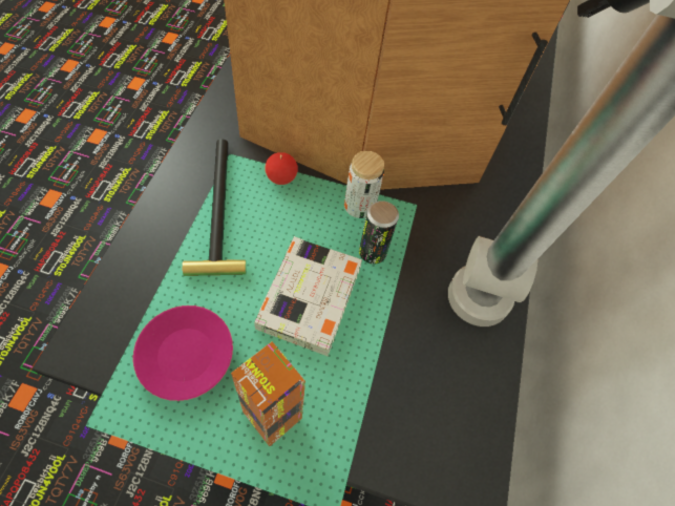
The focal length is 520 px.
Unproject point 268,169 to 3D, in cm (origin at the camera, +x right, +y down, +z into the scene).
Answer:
(-13.6, -16.3, 101.2)

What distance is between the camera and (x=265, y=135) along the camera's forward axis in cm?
106.3

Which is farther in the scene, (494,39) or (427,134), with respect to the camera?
(427,134)

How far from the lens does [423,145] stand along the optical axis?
958 millimetres

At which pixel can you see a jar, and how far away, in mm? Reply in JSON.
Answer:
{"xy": [363, 183], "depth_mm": 922}

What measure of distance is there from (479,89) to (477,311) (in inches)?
14.50

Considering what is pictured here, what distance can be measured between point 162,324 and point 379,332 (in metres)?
0.367

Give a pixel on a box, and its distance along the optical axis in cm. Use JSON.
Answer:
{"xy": [309, 296], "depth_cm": 89.7}

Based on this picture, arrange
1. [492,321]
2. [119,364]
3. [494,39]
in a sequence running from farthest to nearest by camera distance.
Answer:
1. [492,321]
2. [119,364]
3. [494,39]

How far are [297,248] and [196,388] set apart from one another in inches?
11.53

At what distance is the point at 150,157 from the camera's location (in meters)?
1.987

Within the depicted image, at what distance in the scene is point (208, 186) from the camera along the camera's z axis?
1.035 meters

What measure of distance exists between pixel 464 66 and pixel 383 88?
0.127m

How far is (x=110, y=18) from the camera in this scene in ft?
7.816

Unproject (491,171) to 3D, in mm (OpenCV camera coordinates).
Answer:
(323, -171, 1110)

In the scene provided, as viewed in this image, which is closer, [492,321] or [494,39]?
[494,39]

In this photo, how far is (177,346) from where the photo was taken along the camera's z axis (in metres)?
0.863

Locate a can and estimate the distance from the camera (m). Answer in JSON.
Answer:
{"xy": [378, 232], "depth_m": 0.877}

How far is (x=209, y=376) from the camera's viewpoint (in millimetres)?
836

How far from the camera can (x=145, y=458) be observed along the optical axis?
146.3cm
